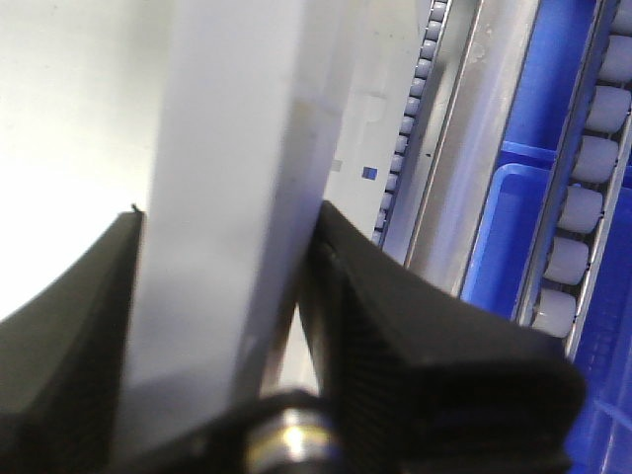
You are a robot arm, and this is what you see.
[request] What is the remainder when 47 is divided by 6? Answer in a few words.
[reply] The remainder is 5.
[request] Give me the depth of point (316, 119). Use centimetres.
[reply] 8.7 cm
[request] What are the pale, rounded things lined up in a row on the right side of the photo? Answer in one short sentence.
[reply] They are small rollers or wheels mounted in a metal track.
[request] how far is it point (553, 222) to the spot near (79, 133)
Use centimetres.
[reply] 29.8 cm
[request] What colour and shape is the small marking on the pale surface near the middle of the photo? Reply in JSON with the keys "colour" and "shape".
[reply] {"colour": "blue", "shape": "square"}
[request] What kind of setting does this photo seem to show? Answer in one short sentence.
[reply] It looks like an industrial or warehouse-style workspace with metal rails and rollers.
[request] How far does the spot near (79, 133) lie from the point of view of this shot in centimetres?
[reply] 28.8 cm
